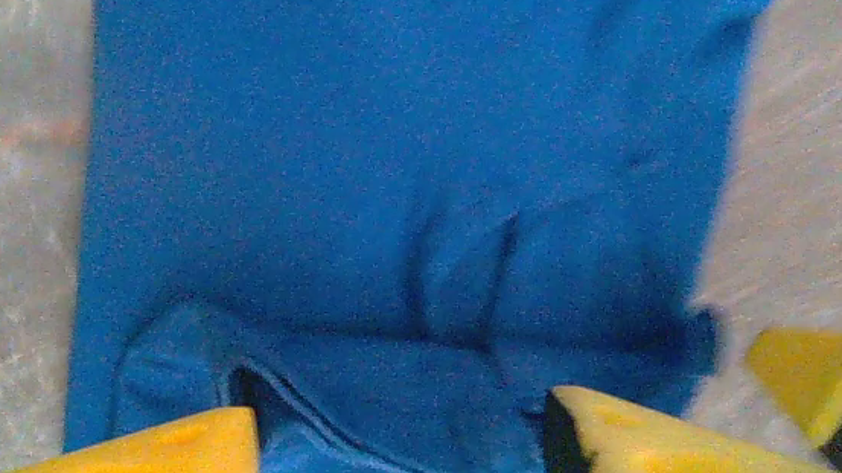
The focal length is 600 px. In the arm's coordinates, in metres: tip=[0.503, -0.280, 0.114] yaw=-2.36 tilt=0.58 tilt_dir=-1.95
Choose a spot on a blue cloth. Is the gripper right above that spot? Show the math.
Blue cloth: at (416, 96)
Where the gripper would land: (235, 258)
Error right in the image ≈ 0.059 m
Error up in the image ≈ 0.043 m
Image right, in the arm's axes = (cos(yaw), sin(yaw)) = (cos(-2.36), sin(-2.36)) = (-0.710, -0.704)
Image up, in the arm's axes = (-sin(yaw), cos(yaw)) = (0.704, -0.710)
Move = error right × image right + error up × image up = 0.059 × (-0.710, -0.704) + 0.043 × (0.704, -0.710) = (-0.012, -0.072) m
Target = tip + move = (0.503, -0.280) + (-0.012, -0.072) = (0.491, -0.352) m
Distance to move = √((-0.012)² + (-0.072)²) = 0.073 m
Lined up (within 0.02 m)? 0.073 ≥ 0.02, so no
